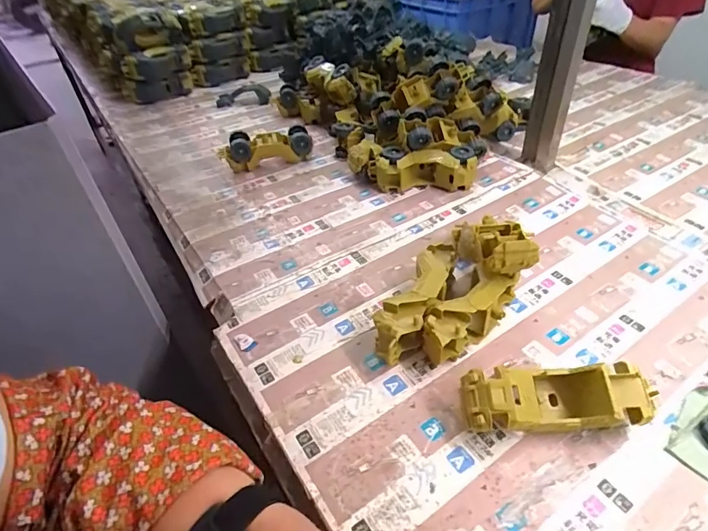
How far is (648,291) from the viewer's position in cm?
53.8

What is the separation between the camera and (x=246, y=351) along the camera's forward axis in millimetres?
497

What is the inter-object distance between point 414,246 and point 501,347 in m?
0.200

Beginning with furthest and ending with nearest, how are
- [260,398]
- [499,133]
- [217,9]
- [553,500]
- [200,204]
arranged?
[217,9] → [499,133] → [200,204] → [260,398] → [553,500]

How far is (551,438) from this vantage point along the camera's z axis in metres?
0.400

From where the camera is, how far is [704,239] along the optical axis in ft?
1.980

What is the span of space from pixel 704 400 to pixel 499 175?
1.514 feet

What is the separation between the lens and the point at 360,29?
3.500ft

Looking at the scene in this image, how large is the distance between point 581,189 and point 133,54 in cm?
116.5

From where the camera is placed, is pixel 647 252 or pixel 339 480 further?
pixel 647 252

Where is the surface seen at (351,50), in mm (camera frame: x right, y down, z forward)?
(-6, -511, 1022)

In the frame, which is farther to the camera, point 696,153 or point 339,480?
point 696,153

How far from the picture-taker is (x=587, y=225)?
0.643 m

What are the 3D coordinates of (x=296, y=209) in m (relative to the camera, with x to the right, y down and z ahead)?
(-0.097, -0.095, 0.728)

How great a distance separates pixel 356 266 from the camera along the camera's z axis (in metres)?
0.598

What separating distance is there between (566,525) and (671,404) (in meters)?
0.174

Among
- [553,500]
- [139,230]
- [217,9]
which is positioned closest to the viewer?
[553,500]

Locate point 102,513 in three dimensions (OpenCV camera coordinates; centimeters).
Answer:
(-14.6, 14.4, 25.4)

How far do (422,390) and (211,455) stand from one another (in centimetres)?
23.2

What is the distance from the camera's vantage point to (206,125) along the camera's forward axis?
1087 mm

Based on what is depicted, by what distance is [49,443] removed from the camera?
278 millimetres

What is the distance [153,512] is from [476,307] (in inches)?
13.24

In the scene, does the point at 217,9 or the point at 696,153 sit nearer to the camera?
the point at 696,153
